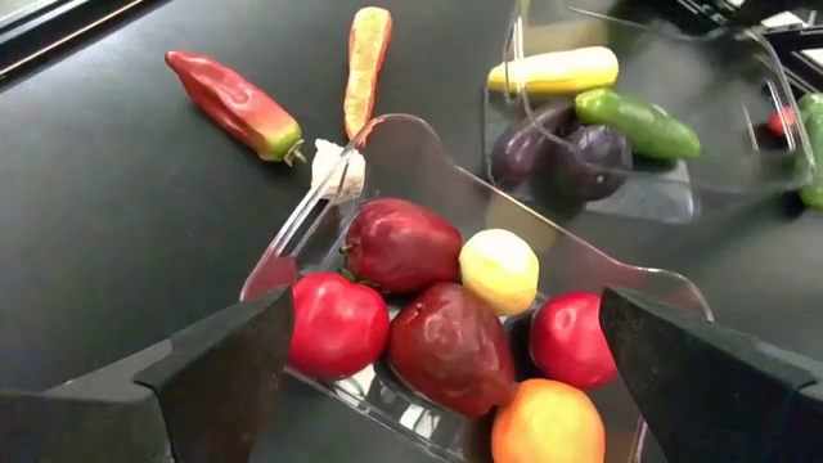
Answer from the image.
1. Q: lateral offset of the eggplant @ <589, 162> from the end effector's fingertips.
13.9 cm right.
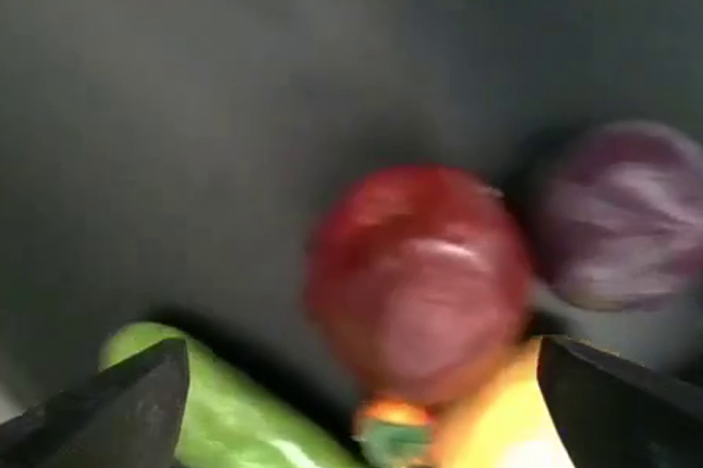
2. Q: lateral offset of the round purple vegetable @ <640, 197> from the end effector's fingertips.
9.3 cm right.
